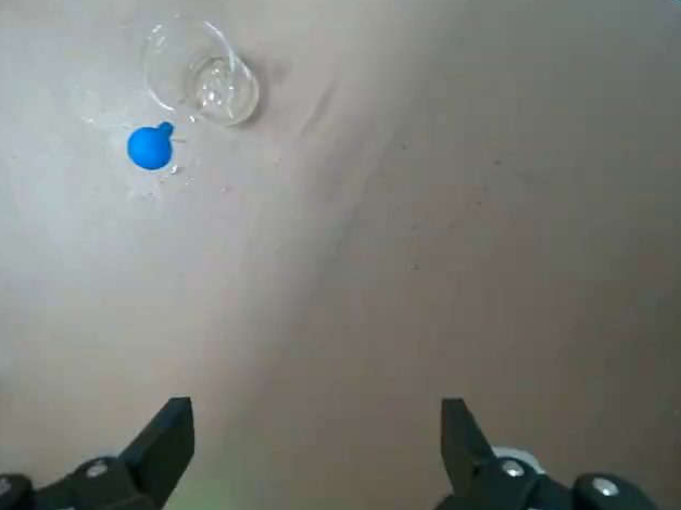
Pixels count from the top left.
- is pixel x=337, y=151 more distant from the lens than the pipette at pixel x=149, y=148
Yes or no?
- yes
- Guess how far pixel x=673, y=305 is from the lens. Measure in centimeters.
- Roughly 55.6 centimeters from the viewpoint.
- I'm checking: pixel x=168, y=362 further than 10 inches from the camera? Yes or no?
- yes
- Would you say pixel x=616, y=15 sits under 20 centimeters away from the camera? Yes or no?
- no
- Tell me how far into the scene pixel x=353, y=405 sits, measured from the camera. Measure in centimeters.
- About 59.0 centimeters.
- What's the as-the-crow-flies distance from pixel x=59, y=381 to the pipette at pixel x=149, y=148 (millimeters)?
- My estimate is 442 millimeters.
